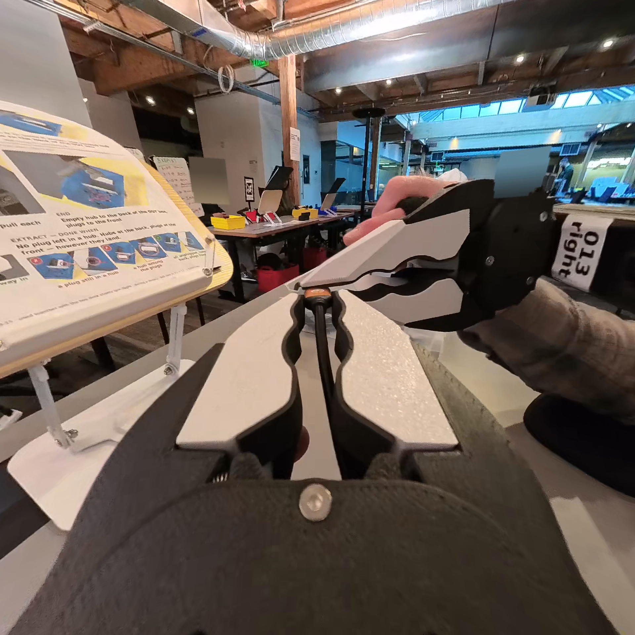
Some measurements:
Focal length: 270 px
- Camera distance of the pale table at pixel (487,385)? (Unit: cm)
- 40.4 cm
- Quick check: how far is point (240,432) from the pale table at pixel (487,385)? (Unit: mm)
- 445 mm
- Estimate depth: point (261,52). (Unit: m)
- 3.543 m
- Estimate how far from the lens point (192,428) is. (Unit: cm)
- 6.6 cm
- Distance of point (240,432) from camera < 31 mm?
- No
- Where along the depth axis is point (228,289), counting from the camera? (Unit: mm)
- 3130 mm
